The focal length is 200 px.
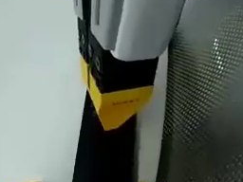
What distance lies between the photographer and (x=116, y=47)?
68 millimetres

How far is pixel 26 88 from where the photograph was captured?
0.161 m

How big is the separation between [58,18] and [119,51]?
187mm

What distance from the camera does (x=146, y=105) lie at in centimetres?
16.4

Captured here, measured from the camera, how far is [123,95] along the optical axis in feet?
0.311

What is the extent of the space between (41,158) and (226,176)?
0.130 metres

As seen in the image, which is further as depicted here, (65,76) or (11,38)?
(11,38)

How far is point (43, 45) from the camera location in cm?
19.3

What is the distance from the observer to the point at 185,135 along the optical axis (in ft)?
0.507

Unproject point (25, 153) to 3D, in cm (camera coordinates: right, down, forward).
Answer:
(-6.9, 4.7, 12.9)

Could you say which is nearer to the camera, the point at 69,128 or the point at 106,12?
the point at 106,12

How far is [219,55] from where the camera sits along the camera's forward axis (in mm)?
158

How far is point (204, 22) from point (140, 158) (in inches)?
5.61

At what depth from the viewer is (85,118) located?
5.53 inches

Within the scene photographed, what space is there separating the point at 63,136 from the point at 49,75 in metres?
0.062

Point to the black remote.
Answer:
(99, 164)

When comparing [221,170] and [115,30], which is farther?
[221,170]

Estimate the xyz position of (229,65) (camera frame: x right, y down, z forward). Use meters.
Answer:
(0.089, -0.019, 0.146)
